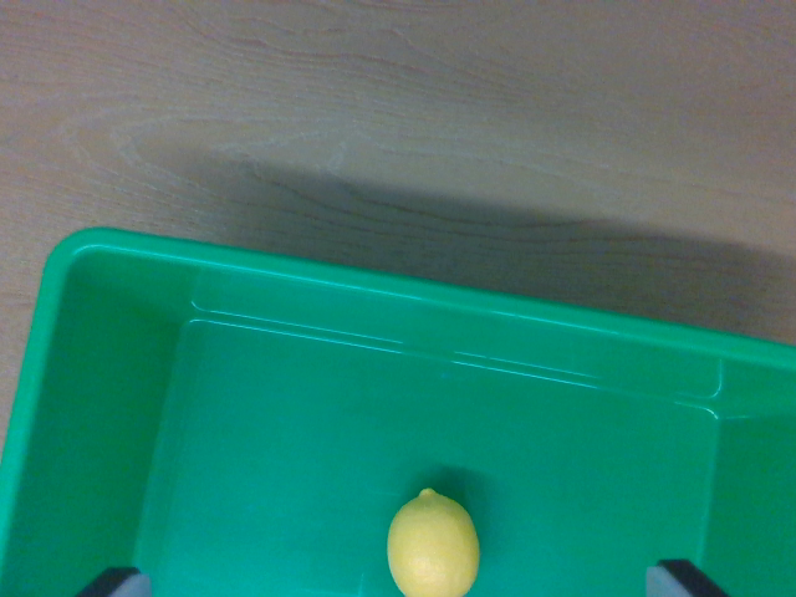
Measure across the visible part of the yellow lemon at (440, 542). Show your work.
True size ≈ 5.1 cm
Endpoints: (388, 542), (478, 542)
Size in the image = 478 - 388 = 90 px
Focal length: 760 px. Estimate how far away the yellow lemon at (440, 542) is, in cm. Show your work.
Depth = focal length · true size / size in the image = 760 · 5.1 / 90 = 43.1 cm
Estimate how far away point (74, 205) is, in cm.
49.7
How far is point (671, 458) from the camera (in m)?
0.478
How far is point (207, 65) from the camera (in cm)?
50.4
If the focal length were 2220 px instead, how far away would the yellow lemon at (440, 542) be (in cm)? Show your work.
Depth = focal length · true size / size in the image = 2220 · 5.1 / 90 = 125.8 cm
